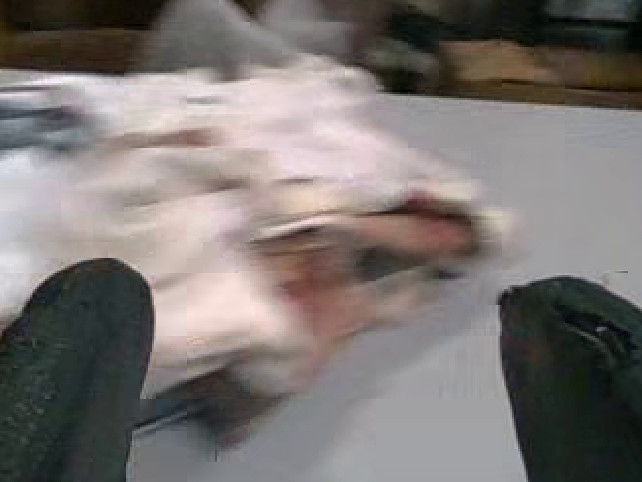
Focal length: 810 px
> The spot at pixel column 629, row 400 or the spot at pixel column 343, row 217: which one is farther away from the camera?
The spot at pixel column 343, row 217
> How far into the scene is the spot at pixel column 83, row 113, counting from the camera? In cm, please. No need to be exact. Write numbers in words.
Thirty-five centimetres
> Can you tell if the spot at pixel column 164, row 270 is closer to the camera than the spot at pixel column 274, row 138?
Yep
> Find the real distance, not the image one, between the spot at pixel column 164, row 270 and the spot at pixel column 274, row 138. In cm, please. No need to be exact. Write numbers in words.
Fifteen centimetres
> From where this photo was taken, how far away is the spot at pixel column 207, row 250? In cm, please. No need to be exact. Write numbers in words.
Thirty centimetres
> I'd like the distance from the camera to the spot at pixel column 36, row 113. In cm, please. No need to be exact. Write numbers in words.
Thirty-three centimetres
